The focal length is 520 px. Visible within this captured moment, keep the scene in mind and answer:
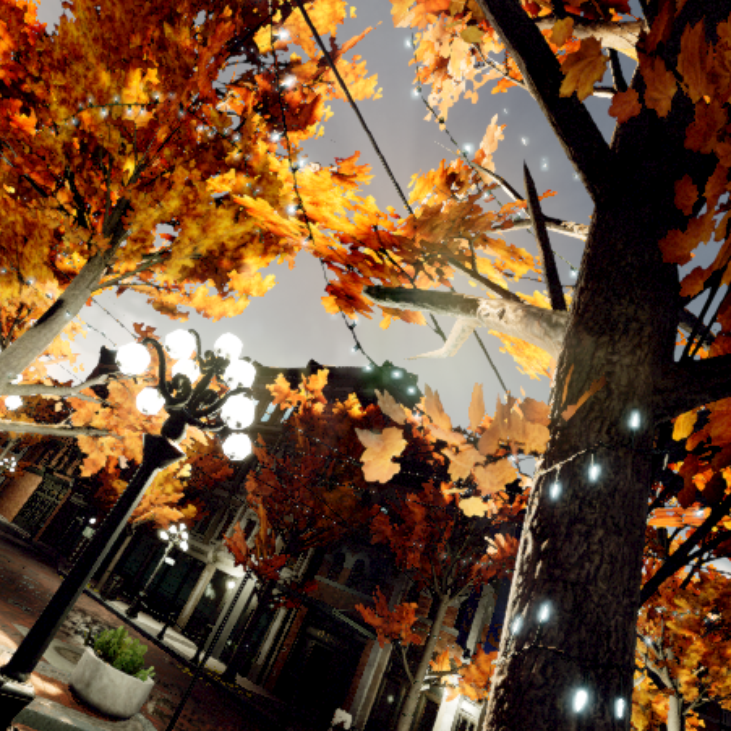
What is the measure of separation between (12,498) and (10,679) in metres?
41.9

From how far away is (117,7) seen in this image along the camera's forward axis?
507 centimetres

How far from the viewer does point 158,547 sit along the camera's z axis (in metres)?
26.2

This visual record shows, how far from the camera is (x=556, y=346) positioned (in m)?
1.38

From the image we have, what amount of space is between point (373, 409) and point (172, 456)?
14.4m

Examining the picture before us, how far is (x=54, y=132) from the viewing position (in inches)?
251

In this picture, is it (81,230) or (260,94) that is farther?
(260,94)

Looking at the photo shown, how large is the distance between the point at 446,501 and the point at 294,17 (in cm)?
1232

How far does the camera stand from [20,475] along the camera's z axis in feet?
121

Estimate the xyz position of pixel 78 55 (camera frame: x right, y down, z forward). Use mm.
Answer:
(-3208, -3450, 5511)

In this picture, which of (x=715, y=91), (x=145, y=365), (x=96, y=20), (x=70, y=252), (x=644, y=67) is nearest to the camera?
(x=644, y=67)

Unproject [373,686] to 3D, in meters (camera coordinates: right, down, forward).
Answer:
(0.20, 10.56, 17.16)

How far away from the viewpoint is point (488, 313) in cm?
166

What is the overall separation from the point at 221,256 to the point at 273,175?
131cm

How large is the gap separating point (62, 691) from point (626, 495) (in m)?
8.29

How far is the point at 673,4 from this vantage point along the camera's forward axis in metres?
0.88

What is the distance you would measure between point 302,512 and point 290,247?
37.9 ft

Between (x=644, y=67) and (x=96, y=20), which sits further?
(x=96, y=20)

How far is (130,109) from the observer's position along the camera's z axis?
529 centimetres

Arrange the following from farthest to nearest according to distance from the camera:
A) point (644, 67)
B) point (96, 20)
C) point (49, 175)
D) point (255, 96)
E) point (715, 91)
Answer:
point (255, 96) → point (49, 175) → point (96, 20) → point (715, 91) → point (644, 67)

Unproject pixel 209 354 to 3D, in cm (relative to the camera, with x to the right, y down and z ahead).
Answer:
(-132, -9, 426)

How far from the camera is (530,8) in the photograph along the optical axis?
3.08 meters

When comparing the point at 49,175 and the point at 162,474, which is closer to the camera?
the point at 49,175
